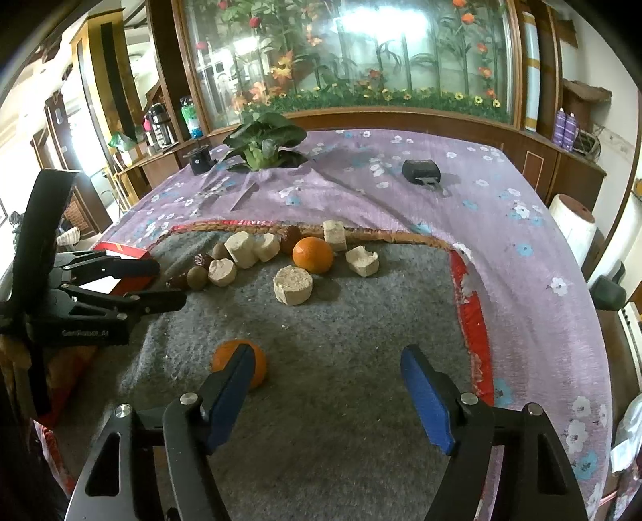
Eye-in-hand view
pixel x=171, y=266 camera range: 25 cm
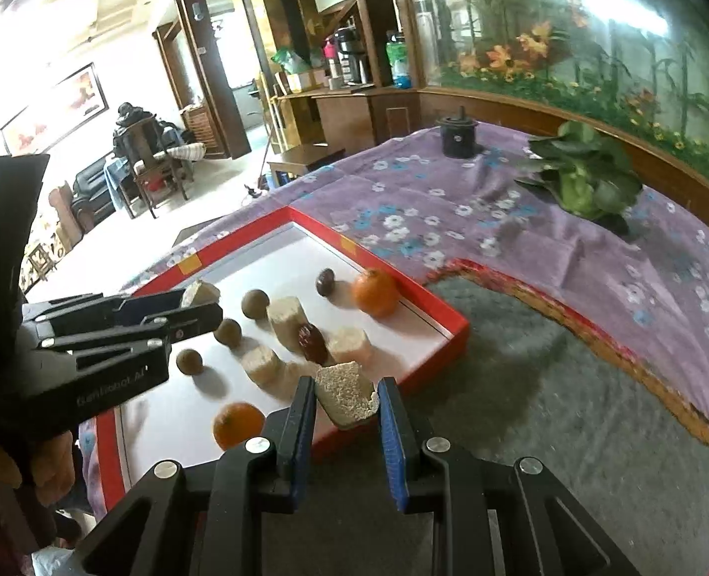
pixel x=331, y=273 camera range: 26 cm
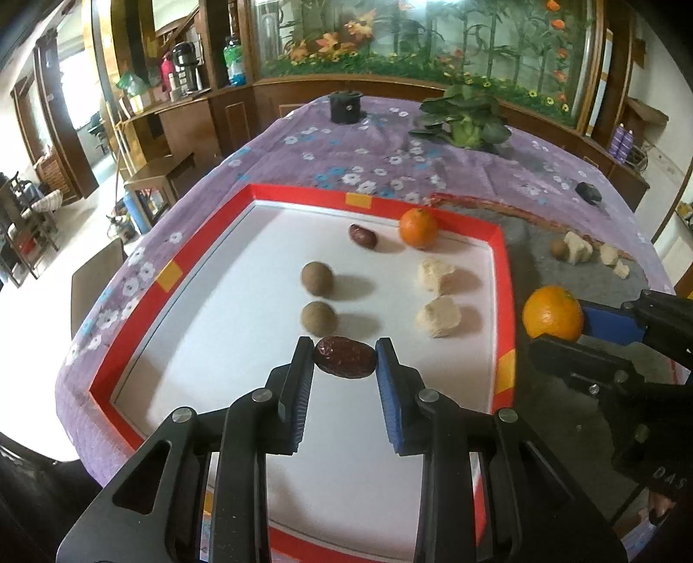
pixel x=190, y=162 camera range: 110 cm
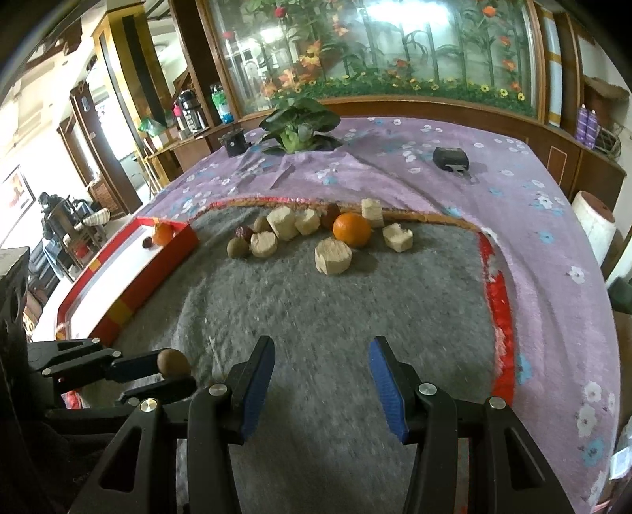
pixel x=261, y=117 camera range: 120 cm
